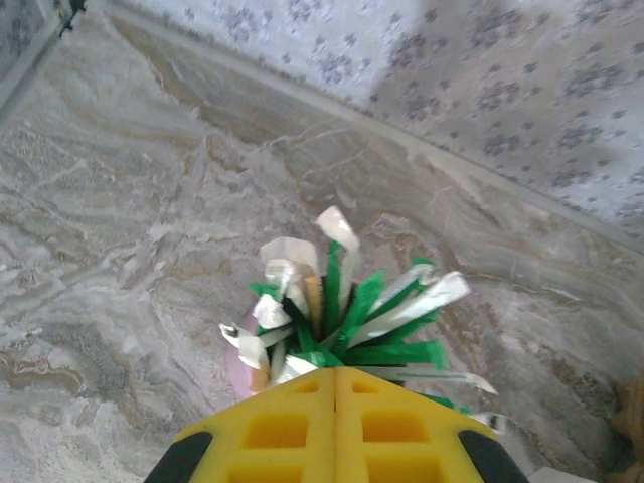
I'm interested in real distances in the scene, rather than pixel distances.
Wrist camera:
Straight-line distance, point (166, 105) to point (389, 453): 44.3cm.
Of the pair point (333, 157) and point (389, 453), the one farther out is point (333, 157).
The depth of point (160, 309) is 36.4cm.
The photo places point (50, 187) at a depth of 36.4cm.
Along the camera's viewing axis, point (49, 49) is 40.6cm out.
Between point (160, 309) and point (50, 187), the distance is 15.3cm.
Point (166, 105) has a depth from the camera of 42.0cm.
